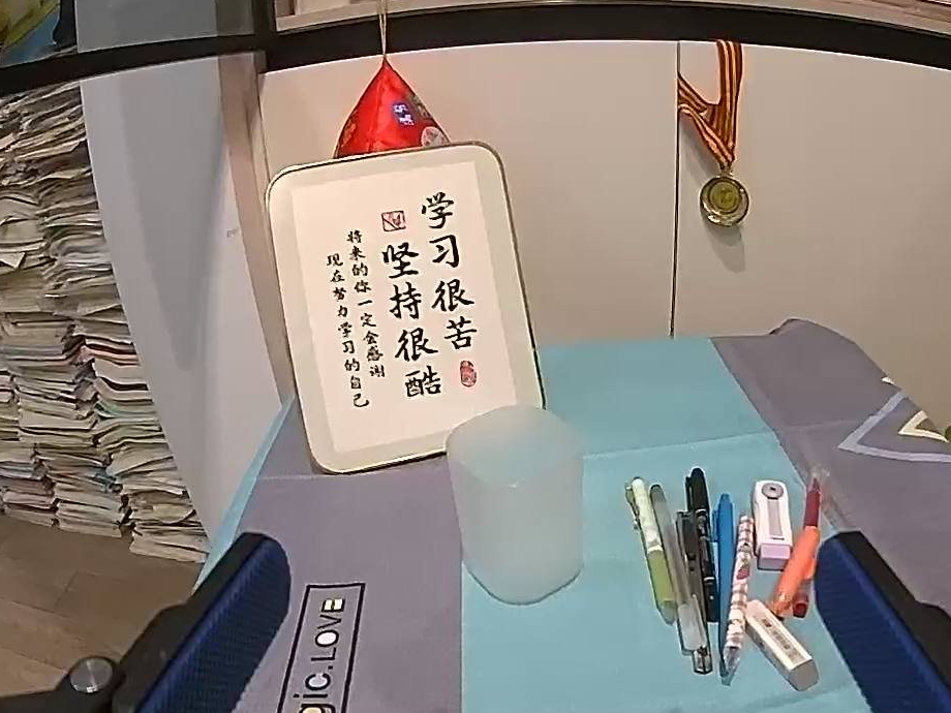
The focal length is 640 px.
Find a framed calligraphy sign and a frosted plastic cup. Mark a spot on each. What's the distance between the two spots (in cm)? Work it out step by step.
Framed calligraphy sign: pixel (402, 304), depth ≈ 48.2 cm
Frosted plastic cup: pixel (517, 503), depth ≈ 32.2 cm
Offset across the image ≈ 15.4 cm
Depth offset = 48.2 - 32.2 = 16.0 cm
Total distance = √(offset across the image² + depth offset²) = √(15.4² + 16.0²) = 22.2 cm
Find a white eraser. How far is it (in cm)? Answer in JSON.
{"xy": [775, 633], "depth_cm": 31.8}
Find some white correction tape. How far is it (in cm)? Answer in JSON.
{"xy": [769, 507], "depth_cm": 40.6}
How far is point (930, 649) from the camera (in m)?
0.071
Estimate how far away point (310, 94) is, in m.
0.691
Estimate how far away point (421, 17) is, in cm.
67.9
